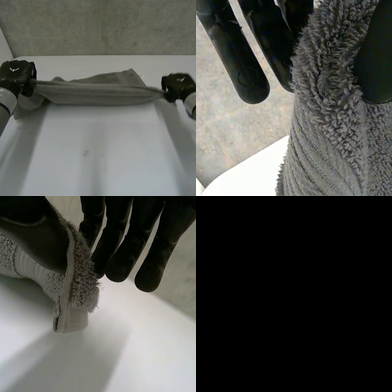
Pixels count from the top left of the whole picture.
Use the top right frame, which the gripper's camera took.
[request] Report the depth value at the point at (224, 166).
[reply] 70.0 cm
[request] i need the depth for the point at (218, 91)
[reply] 66.0 cm
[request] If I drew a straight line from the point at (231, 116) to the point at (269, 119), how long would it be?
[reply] 9.3 cm
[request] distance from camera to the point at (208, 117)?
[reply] 67.1 cm
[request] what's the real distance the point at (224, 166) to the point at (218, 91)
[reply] 19.9 cm
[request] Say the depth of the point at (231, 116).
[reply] 67.5 cm
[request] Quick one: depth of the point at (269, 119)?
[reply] 68.5 cm
